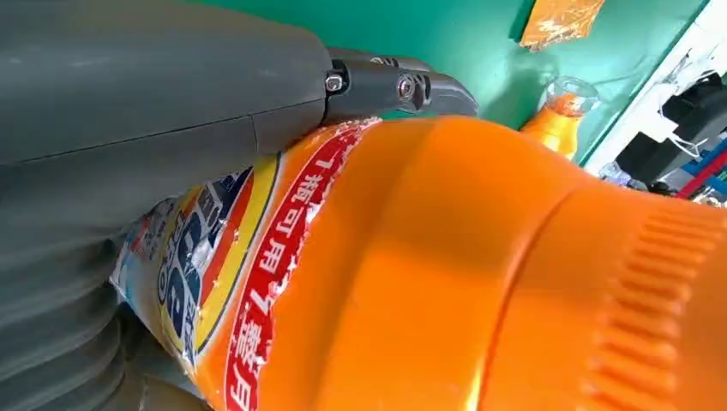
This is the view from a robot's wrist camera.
(1) Give me the range from the camera to the surface at (x=694, y=107).
Solution: approximately 72.7 cm
(2) If I'm looking through this camera, how far away is the surface at (x=650, y=120)?
Solution: approximately 68.3 cm
(3) Depth to the surface at (x=696, y=107), please.
Solution: approximately 72.7 cm
(4) distance camera the surface at (x=569, y=79)
Solution: approximately 45.4 cm
